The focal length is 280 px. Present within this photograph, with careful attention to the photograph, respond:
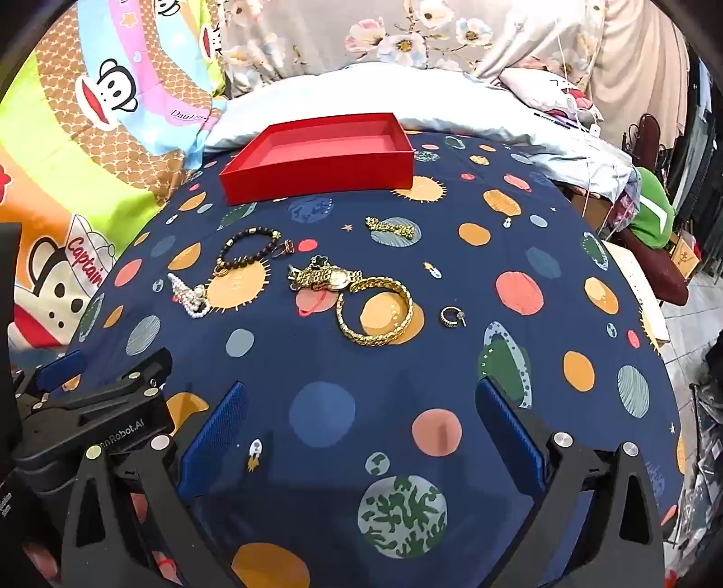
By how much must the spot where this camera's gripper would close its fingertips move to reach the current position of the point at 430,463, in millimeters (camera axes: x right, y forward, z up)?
(38, 12, -56)

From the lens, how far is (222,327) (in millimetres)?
210

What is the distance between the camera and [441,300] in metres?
0.21

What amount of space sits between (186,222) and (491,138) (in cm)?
59.8

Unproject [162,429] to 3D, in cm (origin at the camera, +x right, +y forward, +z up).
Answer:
(-9.2, 9.5, -5.8)

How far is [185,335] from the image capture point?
0.674 feet

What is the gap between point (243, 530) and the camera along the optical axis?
0.377 feet

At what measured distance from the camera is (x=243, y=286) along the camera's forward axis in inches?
9.37

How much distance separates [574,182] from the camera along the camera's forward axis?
474 millimetres

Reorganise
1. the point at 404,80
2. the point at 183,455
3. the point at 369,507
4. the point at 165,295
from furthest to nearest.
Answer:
the point at 404,80
the point at 165,295
the point at 369,507
the point at 183,455

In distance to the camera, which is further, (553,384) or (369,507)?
(553,384)

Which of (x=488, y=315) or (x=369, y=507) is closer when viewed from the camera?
(x=369, y=507)

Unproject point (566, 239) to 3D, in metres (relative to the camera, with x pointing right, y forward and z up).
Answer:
(0.243, 0.263, 0.078)

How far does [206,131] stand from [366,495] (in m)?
0.73

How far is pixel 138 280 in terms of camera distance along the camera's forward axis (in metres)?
0.26

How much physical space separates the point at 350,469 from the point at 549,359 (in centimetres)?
16.1

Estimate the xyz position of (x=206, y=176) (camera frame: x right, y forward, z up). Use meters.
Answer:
(-0.299, 0.433, 0.244)

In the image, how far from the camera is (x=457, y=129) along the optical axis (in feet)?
1.56

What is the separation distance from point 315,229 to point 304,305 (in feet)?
0.32

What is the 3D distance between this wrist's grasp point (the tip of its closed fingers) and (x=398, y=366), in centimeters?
5.9

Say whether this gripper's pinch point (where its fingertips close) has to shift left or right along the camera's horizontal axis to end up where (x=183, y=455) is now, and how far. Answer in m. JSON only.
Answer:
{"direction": "left", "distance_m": 0.053}

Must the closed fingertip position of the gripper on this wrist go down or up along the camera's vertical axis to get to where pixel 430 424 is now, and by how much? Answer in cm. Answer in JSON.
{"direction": "down", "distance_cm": 3.6}

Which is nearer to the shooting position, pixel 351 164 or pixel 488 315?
pixel 488 315

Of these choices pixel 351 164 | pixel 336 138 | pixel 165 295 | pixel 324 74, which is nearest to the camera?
pixel 165 295

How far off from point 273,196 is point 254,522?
339 millimetres

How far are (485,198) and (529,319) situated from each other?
0.18m

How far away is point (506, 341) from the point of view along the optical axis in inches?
7.40
